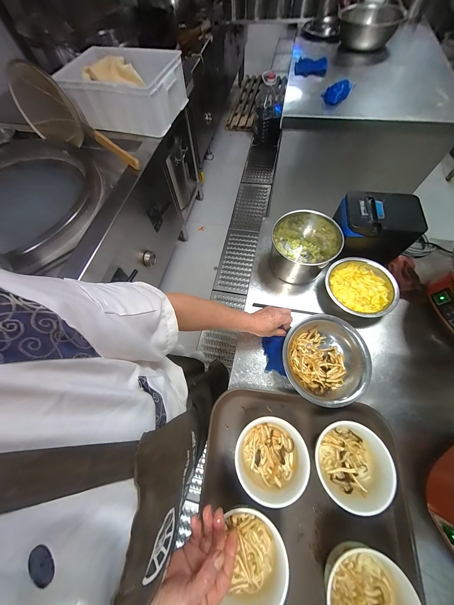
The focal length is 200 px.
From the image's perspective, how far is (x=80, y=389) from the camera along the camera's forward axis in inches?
6.54

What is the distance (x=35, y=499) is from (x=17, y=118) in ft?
5.542

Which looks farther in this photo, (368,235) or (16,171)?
(16,171)

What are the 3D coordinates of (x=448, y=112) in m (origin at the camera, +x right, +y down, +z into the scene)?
(0.942, -0.810, 0.866)

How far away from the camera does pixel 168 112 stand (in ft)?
3.284

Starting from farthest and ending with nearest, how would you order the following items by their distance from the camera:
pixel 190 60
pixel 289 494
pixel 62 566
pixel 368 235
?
1. pixel 190 60
2. pixel 368 235
3. pixel 289 494
4. pixel 62 566

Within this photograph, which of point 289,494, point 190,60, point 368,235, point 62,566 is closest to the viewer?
point 62,566

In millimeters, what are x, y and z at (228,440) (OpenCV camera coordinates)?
(4, 299, 442)

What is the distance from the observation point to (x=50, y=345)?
0.504 ft

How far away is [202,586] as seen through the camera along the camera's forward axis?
0.781 feet

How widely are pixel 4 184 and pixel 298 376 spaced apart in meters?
1.519

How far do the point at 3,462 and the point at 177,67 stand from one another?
1.432 m

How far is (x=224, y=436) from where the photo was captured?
44.2 centimetres

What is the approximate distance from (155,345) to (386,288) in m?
0.587

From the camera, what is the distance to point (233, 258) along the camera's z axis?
5.475 ft

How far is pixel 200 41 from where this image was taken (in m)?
1.448

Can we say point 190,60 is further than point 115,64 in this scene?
Yes

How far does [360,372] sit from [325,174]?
1450 mm

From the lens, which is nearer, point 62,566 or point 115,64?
point 62,566

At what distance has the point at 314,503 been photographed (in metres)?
0.387

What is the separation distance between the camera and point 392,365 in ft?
1.599

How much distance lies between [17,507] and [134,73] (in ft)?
4.979

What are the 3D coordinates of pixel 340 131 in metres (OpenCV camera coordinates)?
(0.626, -0.941, 1.120)
